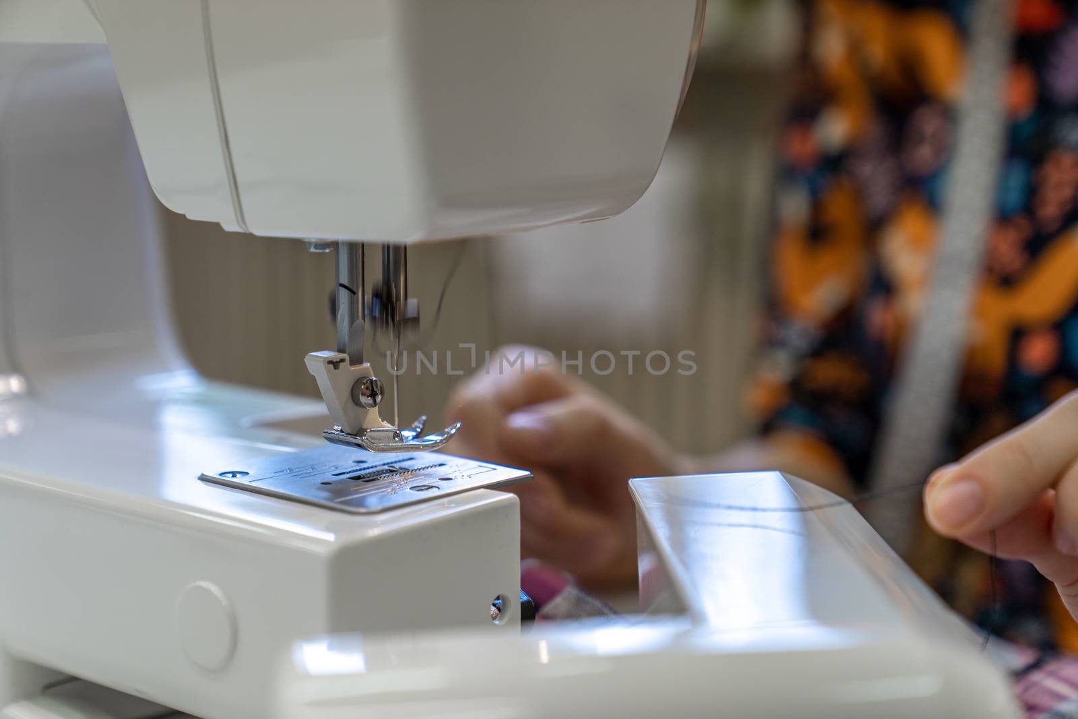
Give me the depth of the sewing machine needle.
Answer:
374 mm
Give me the depth of the presser foot at (x=364, y=409).
Answer:
370 mm
Give me the depth of the metal throat plate.
Answer:
361 mm
If you measured the metal throat plate with a tape, what would you get along its longest side?
Answer:
75 mm
